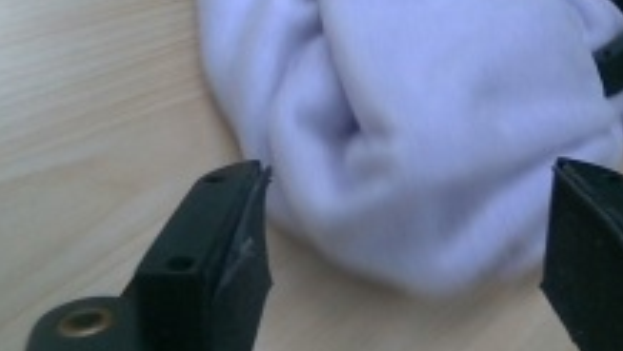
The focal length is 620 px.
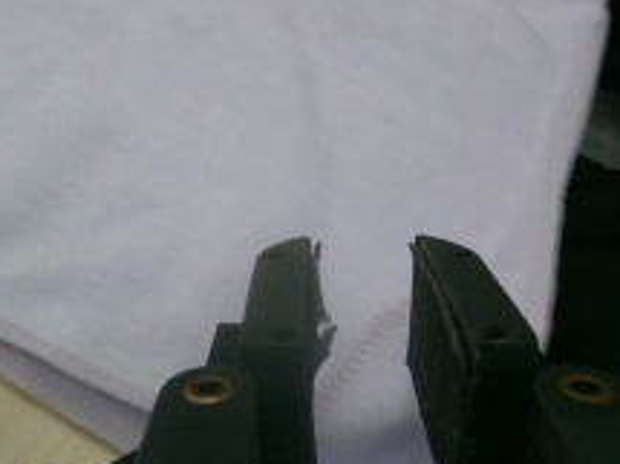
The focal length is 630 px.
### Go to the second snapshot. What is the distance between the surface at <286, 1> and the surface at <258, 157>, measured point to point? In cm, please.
The distance is about 10.2 cm.

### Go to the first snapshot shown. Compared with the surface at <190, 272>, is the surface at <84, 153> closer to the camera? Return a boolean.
false

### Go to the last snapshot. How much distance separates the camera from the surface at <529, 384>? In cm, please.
Maybe 7.2 cm.

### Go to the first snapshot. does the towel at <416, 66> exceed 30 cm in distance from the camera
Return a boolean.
false

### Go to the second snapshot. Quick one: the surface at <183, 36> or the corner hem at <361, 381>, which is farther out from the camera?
The surface at <183, 36> is deeper.

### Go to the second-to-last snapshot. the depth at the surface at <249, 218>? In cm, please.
Roughly 9.3 cm from the viewpoint.

